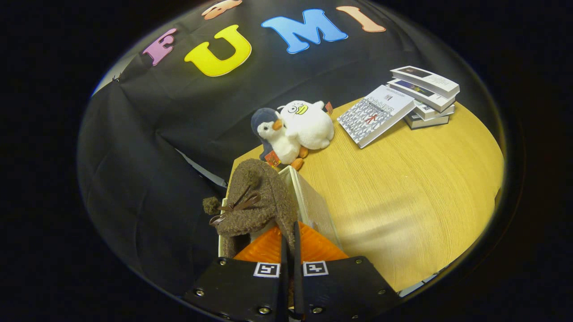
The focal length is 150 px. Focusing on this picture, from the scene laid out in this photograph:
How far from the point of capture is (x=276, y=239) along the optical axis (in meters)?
0.110

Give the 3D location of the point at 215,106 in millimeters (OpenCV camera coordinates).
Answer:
(-386, -357, 631)

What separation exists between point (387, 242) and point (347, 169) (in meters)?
0.250

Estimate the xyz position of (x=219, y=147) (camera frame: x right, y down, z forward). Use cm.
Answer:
(-43.5, -13.3, 82.0)

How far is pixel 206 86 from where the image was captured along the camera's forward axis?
0.536 m

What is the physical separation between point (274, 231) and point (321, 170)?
1.101 feet

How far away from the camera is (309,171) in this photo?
1.507 ft

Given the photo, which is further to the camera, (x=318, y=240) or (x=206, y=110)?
(x=206, y=110)

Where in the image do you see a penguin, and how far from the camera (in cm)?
(275,136), 42.0 cm

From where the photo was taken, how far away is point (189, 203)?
686 mm

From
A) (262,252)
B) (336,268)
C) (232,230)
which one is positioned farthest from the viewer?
(232,230)

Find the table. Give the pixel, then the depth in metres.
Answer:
(402, 188), 0.273 metres

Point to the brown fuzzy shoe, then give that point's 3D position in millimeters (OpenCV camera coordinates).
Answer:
(257, 201), at (-34, 41, 145)

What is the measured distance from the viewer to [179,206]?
0.623 meters

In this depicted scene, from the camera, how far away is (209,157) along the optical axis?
861 mm

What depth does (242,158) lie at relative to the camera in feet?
2.465

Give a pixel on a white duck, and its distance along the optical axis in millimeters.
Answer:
(308,123), 417 millimeters

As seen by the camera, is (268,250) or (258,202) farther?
(258,202)

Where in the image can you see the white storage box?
(313,203)

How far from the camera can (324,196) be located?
386mm

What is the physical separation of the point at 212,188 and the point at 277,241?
95.2cm
